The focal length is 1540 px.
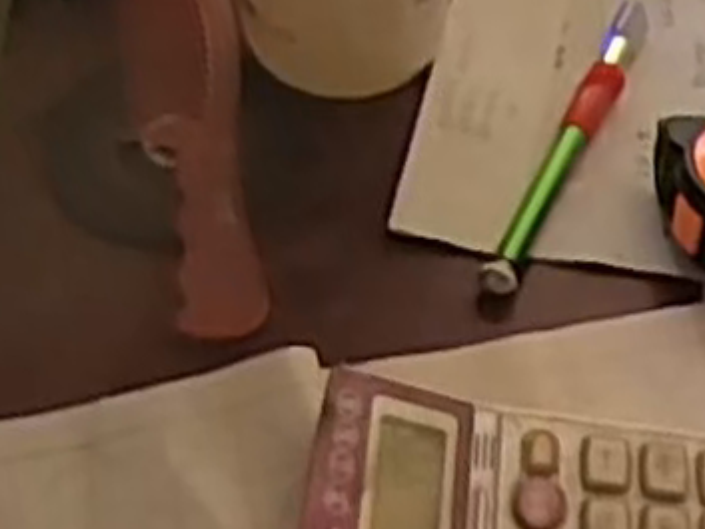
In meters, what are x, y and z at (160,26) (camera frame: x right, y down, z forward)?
(-0.080, -0.100, 0.658)

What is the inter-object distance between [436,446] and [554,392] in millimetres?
71

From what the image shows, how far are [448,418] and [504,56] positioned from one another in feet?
0.670

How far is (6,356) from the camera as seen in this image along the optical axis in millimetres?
562

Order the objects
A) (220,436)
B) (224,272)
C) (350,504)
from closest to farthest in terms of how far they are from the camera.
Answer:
1. (350,504)
2. (220,436)
3. (224,272)

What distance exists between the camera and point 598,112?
622 millimetres

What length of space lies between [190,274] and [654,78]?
0.694 ft

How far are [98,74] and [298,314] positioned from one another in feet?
0.478

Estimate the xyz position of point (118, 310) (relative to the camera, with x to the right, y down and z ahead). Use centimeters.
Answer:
(-8.7, 1.7, 58.0)

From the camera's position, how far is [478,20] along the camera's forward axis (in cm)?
66.4

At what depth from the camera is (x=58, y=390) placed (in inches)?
21.76

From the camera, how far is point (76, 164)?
62.5cm

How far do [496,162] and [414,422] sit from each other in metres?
0.149

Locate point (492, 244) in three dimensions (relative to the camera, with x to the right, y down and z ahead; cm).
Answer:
(5.4, -0.8, 59.2)

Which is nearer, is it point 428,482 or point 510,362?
point 428,482

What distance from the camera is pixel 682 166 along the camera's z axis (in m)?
0.572

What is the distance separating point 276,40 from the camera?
24.73 inches

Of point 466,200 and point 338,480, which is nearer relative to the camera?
point 338,480

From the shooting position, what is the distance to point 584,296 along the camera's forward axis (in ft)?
1.903

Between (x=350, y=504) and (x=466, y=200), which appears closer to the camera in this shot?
(x=350, y=504)

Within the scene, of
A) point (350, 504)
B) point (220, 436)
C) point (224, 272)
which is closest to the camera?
point (350, 504)

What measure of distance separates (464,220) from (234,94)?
4.51 inches

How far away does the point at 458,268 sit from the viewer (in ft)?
1.936
